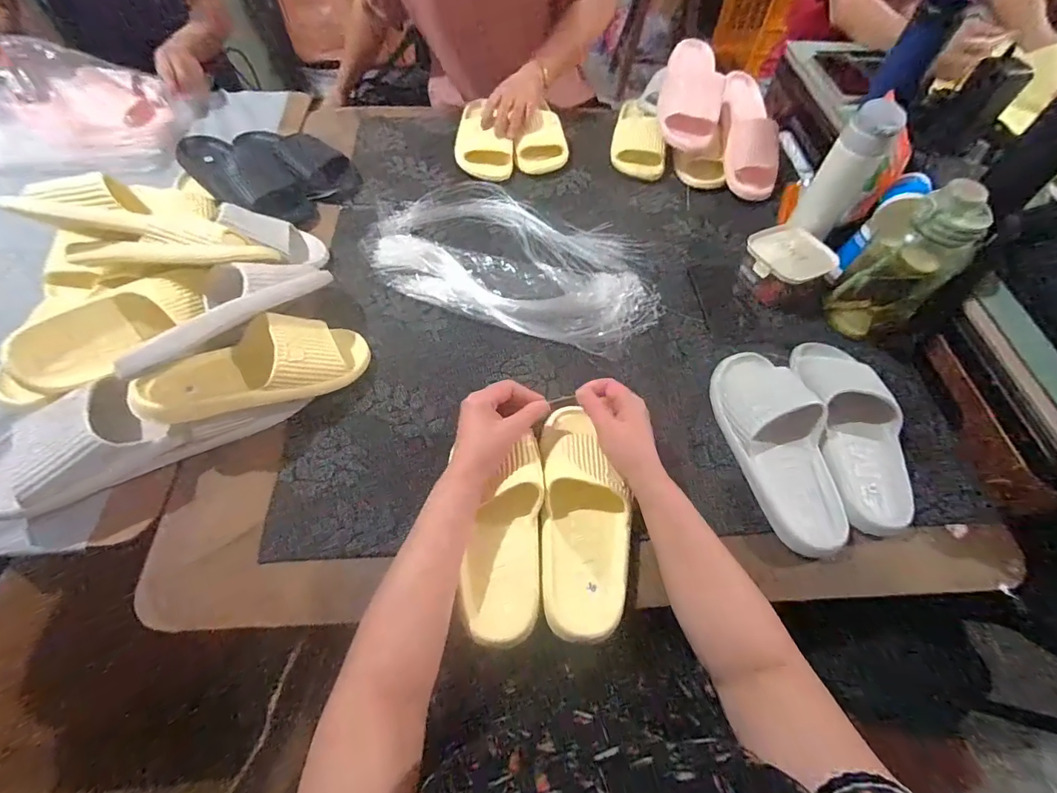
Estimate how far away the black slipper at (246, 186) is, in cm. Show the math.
Edges: (177, 159), (315, 204)
Real size parallel to the image plane ≈ 24.3 cm
Apparent size = sqrt((315 - 177)^2 + (204 - 159)^2) = 145 px
Focal length ≈ 460 px
Depth = focal length * real size / apparent size = 460 * 24.3 / 145 = 77.1 cm
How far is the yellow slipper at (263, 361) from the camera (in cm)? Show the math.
Edges: (127, 389), (367, 342)
Real size parallel to the image plane ≈ 28.8 cm
Apparent size = sqrt((367 - 127)^2 + (389 - 342)^2) = 245 px
Depth = focal length * real size / apparent size = 460 * 28.8 / 245 = 54.1 cm
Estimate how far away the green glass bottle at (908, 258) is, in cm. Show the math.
Edges: (834, 328), (986, 187)
Real size parallel to the image plane ≈ 27.6 cm
Apparent size = sqrt((986 - 834)^2 + (328 - 187)^2) = 207 px
Depth = focal length * real size / apparent size = 460 * 27.6 / 207 = 61.3 cm
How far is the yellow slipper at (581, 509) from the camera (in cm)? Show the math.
Edges: (582, 408), (585, 642)
Real size parallel to the image plane ≈ 25.6 cm
Apparent size = sqrt((585 - 582)^2 + (642 - 408)^2) = 234 px
Depth = focal length * real size / apparent size = 460 * 25.6 / 234 = 50.3 cm
